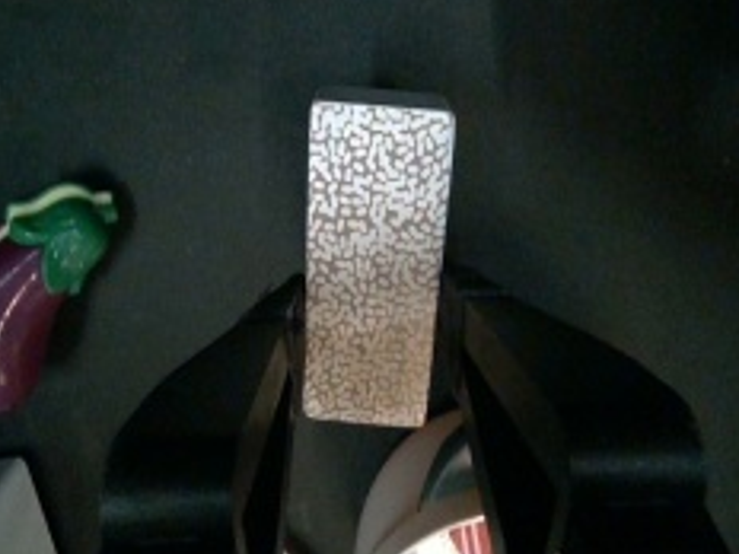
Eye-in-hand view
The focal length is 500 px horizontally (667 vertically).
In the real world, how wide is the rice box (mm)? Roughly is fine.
36 millimeters.

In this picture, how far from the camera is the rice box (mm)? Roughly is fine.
133 millimeters.

